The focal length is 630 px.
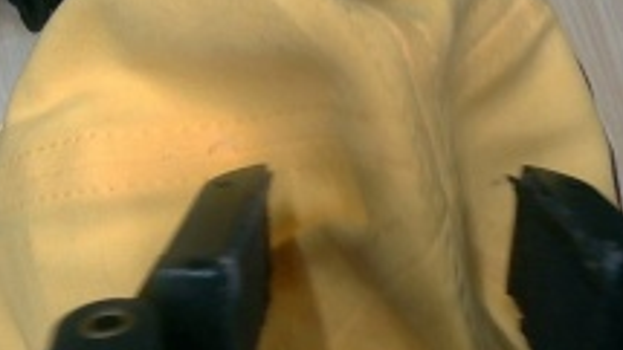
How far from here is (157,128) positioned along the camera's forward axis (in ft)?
0.411

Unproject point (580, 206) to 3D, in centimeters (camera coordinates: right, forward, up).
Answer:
(3.8, 8.7, -0.4)

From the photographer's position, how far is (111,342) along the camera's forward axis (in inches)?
2.60

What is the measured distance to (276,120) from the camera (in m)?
0.118

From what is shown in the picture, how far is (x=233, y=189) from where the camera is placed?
0.096 m

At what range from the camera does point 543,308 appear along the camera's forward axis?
0.287ft

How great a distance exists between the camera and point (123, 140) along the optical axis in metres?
0.126

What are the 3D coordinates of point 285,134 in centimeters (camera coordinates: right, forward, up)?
(-0.5, 11.8, 0.8)

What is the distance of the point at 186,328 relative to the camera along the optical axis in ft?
0.243

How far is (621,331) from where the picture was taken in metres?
0.071

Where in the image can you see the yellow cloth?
(340, 134)
